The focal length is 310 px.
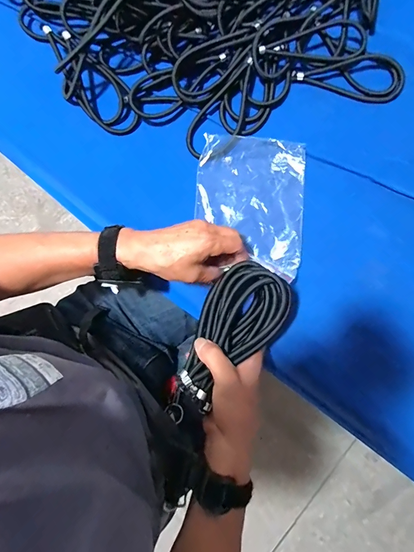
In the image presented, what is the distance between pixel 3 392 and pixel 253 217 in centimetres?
34.8

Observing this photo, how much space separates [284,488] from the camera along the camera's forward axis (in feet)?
3.508

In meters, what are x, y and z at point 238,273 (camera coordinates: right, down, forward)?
(0.038, -0.004, 0.380)

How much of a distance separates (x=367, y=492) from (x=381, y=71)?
120.6cm

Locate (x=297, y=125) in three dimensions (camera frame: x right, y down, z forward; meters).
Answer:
(0.140, -0.234, 0.467)

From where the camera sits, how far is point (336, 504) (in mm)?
1058

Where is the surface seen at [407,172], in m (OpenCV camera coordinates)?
(0.300, -0.157, 0.456)

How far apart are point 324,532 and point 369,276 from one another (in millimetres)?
1023

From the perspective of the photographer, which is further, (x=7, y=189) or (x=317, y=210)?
(x=7, y=189)

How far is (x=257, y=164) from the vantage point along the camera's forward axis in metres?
0.451

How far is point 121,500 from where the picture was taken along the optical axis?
0.286 meters

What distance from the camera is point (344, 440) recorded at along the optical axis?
1.079 m

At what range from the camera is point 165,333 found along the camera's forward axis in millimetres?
511

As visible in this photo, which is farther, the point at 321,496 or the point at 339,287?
the point at 321,496

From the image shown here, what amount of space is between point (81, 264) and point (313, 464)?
3.521 feet

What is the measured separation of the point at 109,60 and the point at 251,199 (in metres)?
0.327

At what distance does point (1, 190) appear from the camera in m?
1.225

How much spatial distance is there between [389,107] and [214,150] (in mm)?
280

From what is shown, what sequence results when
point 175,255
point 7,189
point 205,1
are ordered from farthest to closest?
1. point 7,189
2. point 205,1
3. point 175,255

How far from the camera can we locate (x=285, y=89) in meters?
0.464

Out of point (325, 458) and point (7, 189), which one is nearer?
point (325, 458)

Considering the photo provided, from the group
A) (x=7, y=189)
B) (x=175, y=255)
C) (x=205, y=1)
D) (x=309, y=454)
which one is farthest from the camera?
(x=7, y=189)

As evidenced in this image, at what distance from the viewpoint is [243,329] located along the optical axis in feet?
1.273
